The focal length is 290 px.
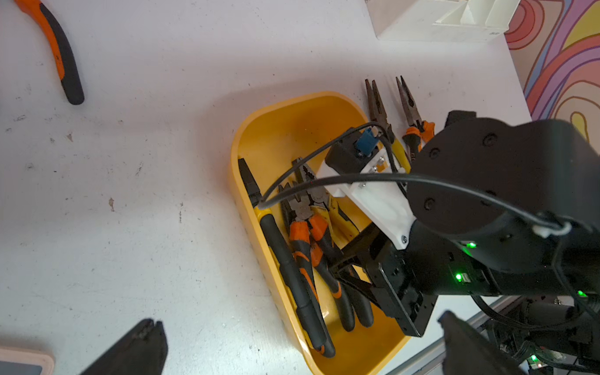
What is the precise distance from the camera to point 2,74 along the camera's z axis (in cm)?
23.1

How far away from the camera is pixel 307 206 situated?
1.011 feet

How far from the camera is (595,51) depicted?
565mm

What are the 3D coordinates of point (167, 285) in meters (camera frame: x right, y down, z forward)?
(-0.116, 0.080, 0.262)

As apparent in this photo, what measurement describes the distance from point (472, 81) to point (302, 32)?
357 millimetres

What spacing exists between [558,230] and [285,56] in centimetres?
31.7

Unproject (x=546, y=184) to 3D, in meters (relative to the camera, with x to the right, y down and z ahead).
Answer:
(0.099, -0.002, 0.119)

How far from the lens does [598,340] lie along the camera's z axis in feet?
1.227

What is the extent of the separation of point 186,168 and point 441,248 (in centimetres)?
23.0

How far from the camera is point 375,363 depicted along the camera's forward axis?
272mm

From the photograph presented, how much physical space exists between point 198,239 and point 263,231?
0.064m

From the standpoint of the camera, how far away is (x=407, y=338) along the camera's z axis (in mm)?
293

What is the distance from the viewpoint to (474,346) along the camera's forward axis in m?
0.079

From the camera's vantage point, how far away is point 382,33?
0.433 meters

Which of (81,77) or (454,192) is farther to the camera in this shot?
(81,77)

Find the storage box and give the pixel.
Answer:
(287, 125)

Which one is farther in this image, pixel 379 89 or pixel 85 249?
pixel 379 89

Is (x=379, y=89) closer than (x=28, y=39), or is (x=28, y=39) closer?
(x=28, y=39)
